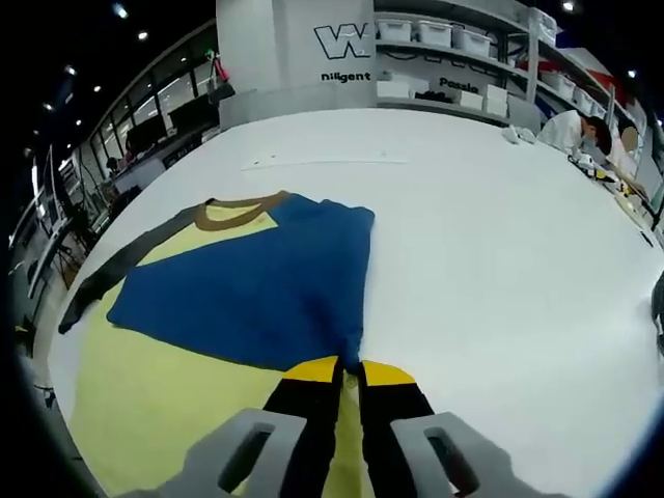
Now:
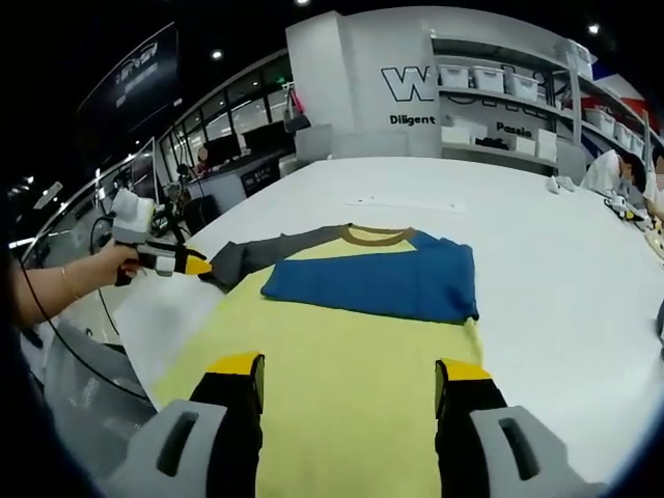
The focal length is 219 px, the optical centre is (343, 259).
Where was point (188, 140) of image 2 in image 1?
[117, 131]
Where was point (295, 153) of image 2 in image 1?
[219, 124]
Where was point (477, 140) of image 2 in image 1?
[417, 94]
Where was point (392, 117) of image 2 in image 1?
[323, 76]
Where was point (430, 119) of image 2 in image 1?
[365, 76]
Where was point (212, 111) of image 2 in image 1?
[139, 96]
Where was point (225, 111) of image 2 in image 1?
[153, 94]
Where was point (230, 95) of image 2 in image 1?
[157, 76]
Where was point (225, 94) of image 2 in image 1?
[152, 76]
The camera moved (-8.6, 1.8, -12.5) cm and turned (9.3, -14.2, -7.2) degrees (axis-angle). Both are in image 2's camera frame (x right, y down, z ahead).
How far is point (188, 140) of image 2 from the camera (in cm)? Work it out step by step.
In image 1: (117, 131)
Lens distortion: too large to triangulate
Depth by eye ≈ 376.2 cm
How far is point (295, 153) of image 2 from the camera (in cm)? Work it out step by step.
In image 1: (219, 124)
Lens distortion: too large to triangulate
Depth by eye ≈ 234.2 cm
